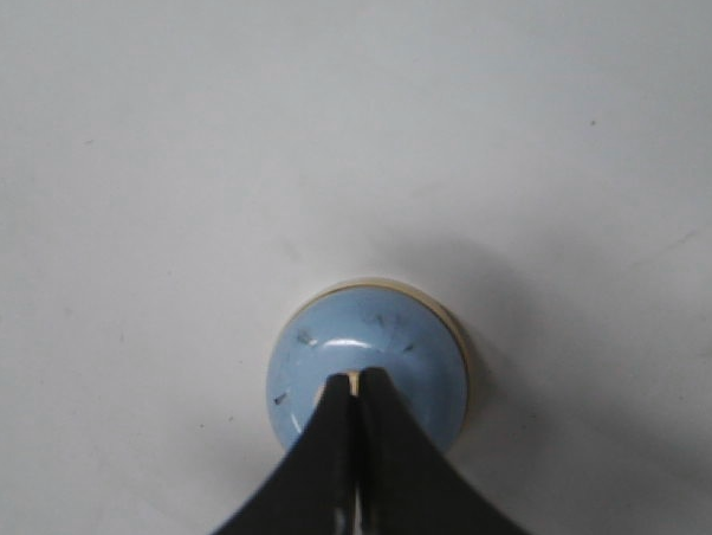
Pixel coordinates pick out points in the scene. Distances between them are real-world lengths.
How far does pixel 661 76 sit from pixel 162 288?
0.18 meters

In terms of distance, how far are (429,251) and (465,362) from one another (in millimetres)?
38

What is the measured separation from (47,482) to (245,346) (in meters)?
0.09

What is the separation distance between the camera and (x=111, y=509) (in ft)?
0.68

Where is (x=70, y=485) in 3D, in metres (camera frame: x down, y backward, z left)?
(0.077, -0.208, 0.101)

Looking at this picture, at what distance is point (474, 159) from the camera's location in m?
0.19

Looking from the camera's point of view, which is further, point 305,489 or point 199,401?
point 199,401

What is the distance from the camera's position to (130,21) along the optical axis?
7.99 inches

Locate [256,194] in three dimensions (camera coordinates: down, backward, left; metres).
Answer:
(-0.025, -0.199, 0.034)

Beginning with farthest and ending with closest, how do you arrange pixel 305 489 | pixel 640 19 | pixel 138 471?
pixel 138 471 → pixel 640 19 → pixel 305 489

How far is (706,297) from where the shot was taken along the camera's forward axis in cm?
18.2

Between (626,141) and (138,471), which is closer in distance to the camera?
(626,141)

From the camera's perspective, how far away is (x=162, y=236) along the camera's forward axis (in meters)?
0.20

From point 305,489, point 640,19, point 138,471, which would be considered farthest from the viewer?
point 138,471

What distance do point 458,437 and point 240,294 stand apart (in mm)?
87

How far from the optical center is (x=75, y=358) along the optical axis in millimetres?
207

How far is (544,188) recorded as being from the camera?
0.613ft

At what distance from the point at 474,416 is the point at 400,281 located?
50 mm

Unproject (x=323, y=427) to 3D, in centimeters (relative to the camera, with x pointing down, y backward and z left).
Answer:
(2.5, -9.0, 0.5)

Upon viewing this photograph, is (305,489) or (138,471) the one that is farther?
(138,471)

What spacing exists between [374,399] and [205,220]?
0.12 meters

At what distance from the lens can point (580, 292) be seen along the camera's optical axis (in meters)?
0.19

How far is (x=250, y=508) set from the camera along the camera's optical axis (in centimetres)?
7.1
